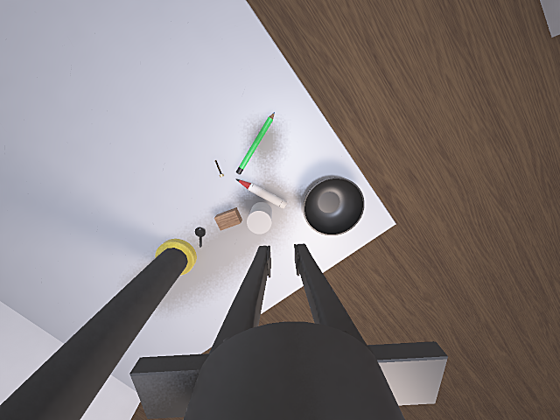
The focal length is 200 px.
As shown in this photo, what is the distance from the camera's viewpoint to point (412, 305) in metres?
1.637

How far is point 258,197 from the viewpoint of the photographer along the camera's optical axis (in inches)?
17.87

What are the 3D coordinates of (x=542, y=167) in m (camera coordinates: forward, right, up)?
(1.320, 1.695, 0.274)

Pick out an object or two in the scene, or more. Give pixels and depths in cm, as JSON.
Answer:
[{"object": "block", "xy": [228, 219], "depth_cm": 44.3}, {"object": "bowl", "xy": [333, 206], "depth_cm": 45.8}, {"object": "marker", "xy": [263, 193], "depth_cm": 43.3}, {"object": "key", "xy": [200, 234], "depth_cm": 47.5}, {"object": "cylinder", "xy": [260, 218], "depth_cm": 39.9}]

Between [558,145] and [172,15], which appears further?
[558,145]

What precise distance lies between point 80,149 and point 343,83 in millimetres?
1225

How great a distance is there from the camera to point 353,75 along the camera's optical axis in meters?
1.152

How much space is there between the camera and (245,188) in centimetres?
44.8

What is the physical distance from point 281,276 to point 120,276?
0.403m

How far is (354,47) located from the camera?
3.648 ft

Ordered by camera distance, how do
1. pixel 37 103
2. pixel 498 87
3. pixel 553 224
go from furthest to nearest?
1. pixel 553 224
2. pixel 498 87
3. pixel 37 103

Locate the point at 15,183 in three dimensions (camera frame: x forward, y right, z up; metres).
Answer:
(0.438, -0.568, 0.057)

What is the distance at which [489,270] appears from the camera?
1.548 metres

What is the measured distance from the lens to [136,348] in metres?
0.582

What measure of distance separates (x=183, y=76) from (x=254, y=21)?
0.160 meters

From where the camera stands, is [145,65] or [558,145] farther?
[558,145]

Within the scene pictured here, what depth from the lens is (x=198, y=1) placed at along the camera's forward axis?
35.0 centimetres

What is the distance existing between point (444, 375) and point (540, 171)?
1873mm
